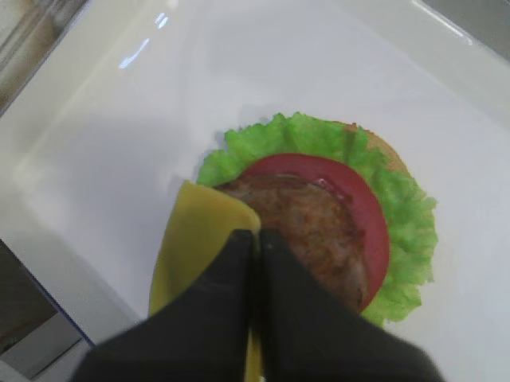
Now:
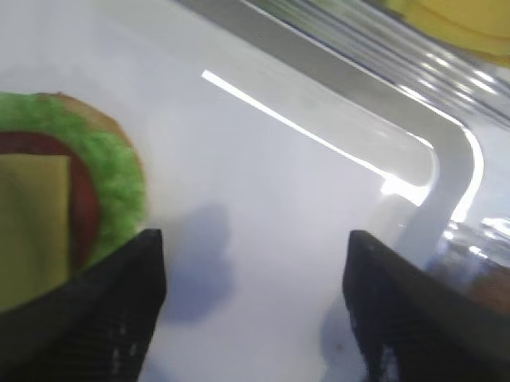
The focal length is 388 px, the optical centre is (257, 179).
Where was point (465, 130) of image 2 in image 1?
out of view
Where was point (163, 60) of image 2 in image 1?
[464, 103]
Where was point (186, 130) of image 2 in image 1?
[475, 185]
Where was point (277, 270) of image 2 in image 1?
out of view
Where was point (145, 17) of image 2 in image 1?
[452, 55]
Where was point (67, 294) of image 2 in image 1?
on the gripper
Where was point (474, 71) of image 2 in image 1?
out of view
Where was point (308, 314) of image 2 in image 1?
out of view
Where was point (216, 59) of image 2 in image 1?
out of view
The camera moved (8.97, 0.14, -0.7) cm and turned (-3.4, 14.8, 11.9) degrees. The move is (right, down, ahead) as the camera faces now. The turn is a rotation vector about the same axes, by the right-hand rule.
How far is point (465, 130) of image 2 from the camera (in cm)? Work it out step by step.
In image 1: out of view, so can't triangulate
Depth ≈ 22.2 cm
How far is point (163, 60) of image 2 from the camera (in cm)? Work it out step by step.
In image 1: (464, 103)
Lens distortion: small
With the camera's turn undone = (464, 103) rotated by (3.4, -14.8, -11.9) degrees = (331, 58)
Disparity in x = 331 - 163 = 168 px
Pixels from centre = 331 - 257 = 74 px
Depth = (focal length * move right - pixels from centre * move ahead) / disparity = (388 * 8.97 - 74 * (-0.7)) / 168 = (3480.36 - (-51.8)) / 168 = 3532.16 / 168 = 21.0 cm
